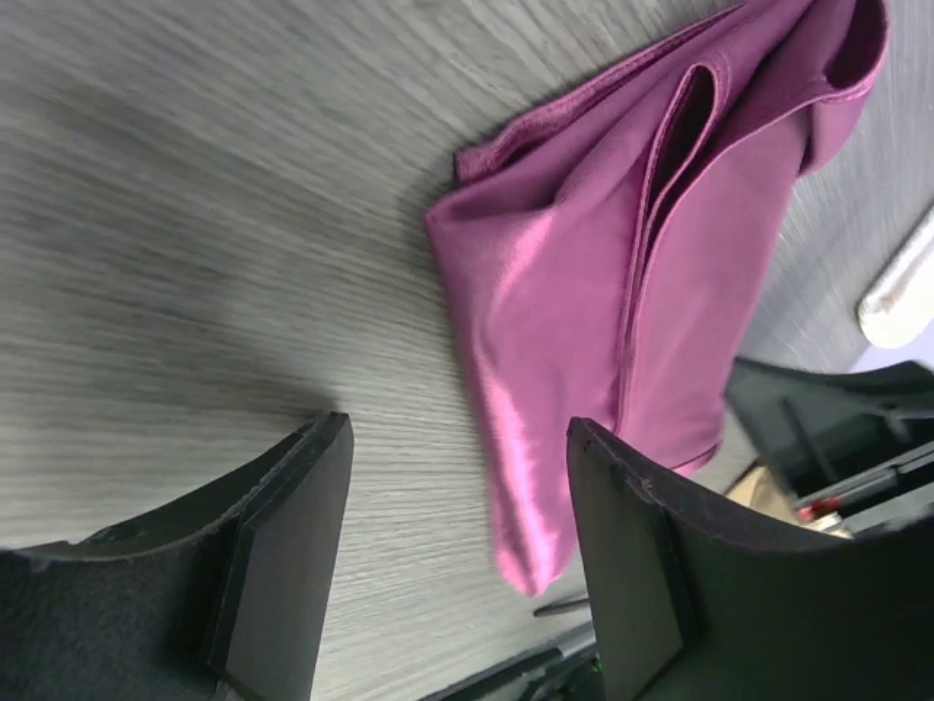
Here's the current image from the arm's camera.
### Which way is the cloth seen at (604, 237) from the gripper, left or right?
right

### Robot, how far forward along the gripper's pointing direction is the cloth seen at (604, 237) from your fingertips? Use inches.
2.3

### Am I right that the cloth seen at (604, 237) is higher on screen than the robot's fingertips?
yes

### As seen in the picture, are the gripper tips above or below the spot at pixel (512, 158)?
below

